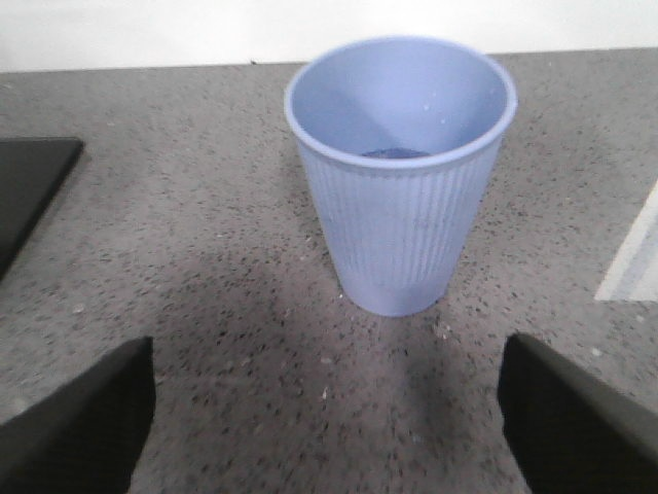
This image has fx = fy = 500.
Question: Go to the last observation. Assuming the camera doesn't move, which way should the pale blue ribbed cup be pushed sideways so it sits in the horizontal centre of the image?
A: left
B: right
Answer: A

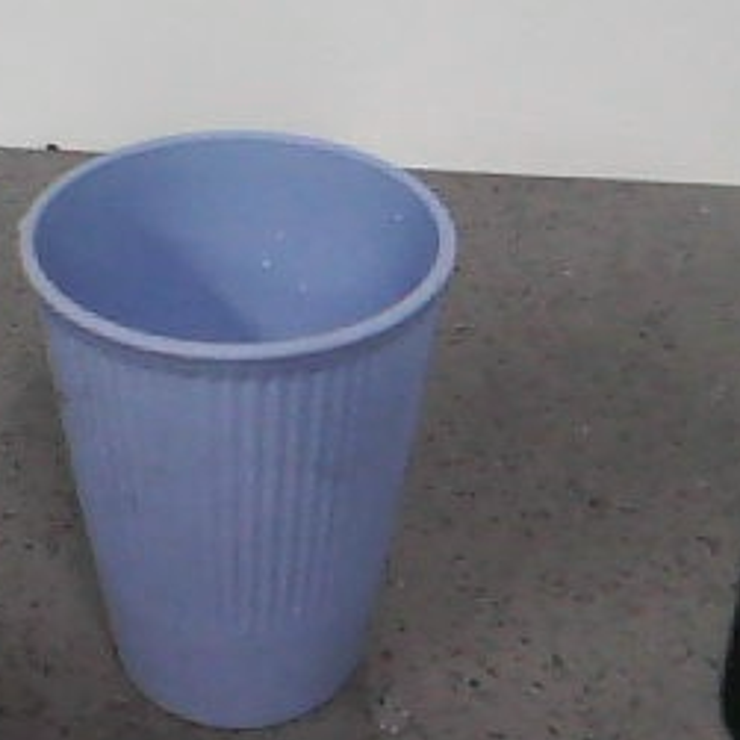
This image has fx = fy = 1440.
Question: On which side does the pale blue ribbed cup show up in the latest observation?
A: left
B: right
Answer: A

